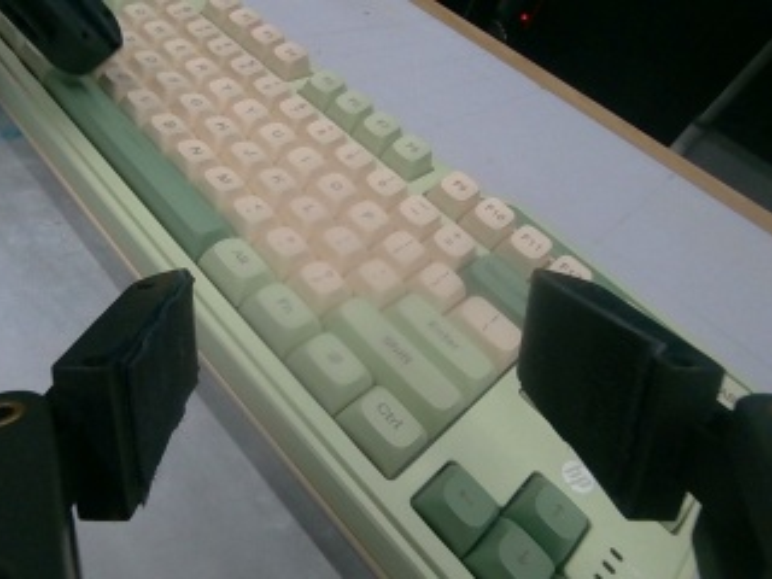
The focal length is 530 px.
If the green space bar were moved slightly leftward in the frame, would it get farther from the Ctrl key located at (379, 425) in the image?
yes
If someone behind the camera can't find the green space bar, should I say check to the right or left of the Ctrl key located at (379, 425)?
left
